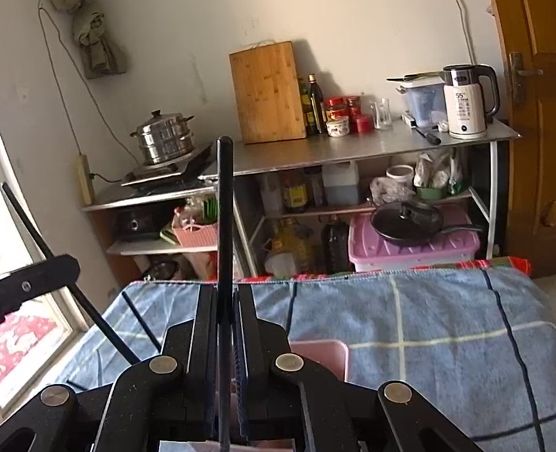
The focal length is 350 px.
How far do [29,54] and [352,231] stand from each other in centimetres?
164.2

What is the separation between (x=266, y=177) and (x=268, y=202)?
12.2 cm

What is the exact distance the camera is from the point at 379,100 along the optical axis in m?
1.432

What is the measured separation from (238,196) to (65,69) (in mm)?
1051

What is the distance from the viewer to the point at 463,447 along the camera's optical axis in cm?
5.3

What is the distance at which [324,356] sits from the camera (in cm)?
30.1

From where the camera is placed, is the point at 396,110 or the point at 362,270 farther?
the point at 396,110

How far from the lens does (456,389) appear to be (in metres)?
0.343

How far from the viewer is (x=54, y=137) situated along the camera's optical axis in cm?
128.8

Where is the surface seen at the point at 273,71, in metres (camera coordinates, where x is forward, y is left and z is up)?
(1.441, 0.002, 0.682)

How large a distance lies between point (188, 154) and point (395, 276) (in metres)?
1.145

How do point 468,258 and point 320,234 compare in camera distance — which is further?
point 320,234

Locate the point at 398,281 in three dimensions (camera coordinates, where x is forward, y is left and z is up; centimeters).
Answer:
(54.4, -19.9, -9.1)

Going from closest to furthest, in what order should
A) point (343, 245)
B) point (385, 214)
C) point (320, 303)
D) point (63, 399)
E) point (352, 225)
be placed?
1. point (63, 399)
2. point (320, 303)
3. point (385, 214)
4. point (352, 225)
5. point (343, 245)

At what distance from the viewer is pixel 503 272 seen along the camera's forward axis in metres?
0.481

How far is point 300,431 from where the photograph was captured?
70 millimetres

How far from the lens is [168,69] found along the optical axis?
1569 mm

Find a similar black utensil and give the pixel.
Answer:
(141, 322)
